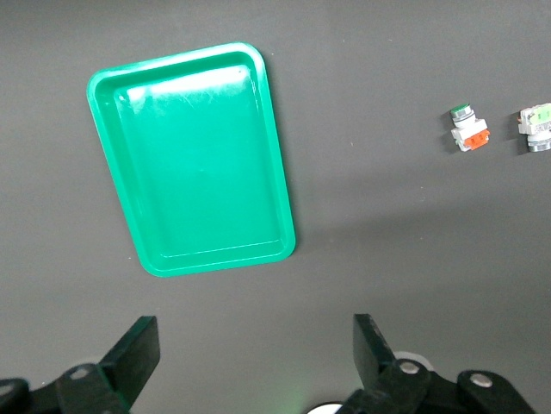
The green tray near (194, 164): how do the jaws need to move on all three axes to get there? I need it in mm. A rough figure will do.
125 mm to the left; 104 mm up; 381 mm forward
